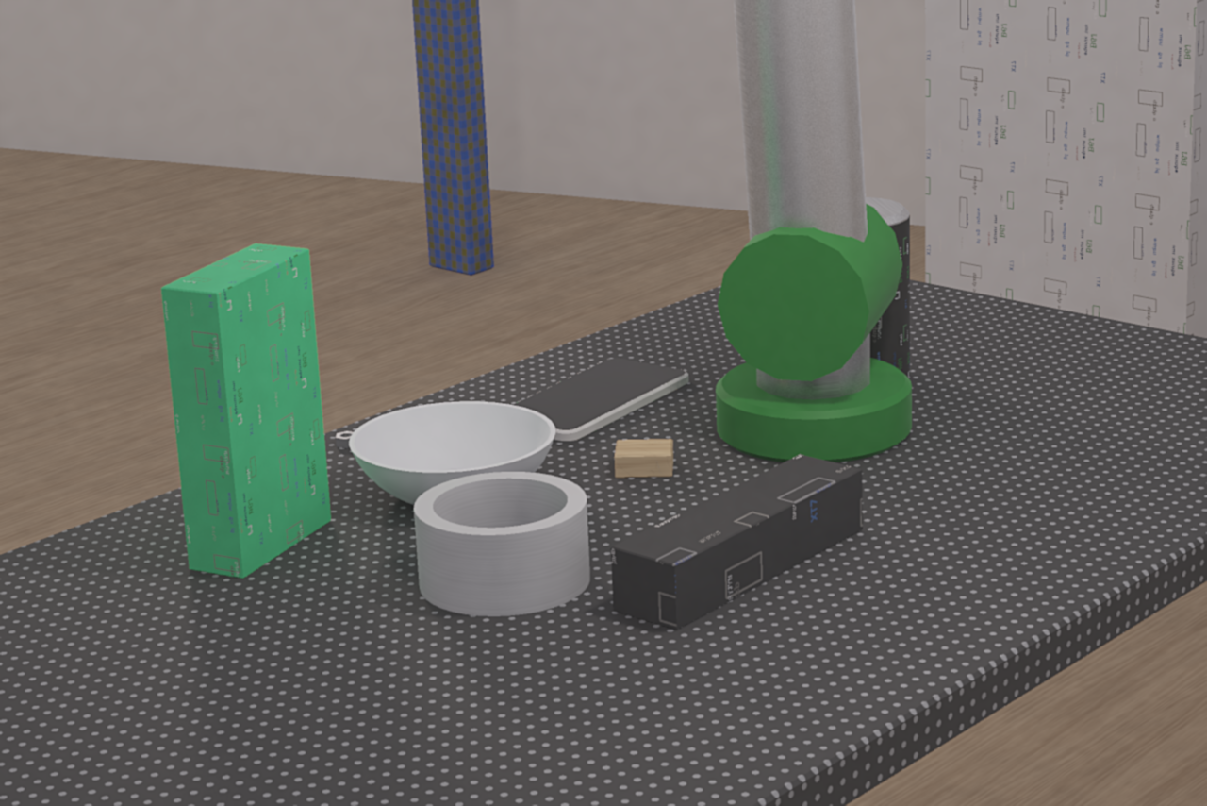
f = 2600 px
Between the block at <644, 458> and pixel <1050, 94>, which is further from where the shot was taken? pixel <1050, 94>
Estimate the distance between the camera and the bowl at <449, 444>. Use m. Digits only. 1.65
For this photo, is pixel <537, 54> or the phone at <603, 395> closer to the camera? phone at <603, 395>
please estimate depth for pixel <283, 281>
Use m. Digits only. 1.50
